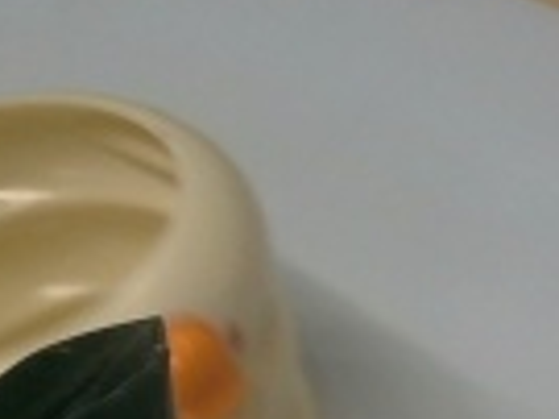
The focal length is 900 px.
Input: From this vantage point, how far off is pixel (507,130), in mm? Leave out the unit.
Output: 344
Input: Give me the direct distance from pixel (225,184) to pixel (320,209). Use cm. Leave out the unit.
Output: 13.9
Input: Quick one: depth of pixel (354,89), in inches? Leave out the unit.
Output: 15.0
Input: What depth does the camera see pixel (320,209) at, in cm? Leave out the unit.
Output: 32.7
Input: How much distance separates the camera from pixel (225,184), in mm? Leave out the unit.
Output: 190
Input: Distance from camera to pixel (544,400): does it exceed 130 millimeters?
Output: Yes
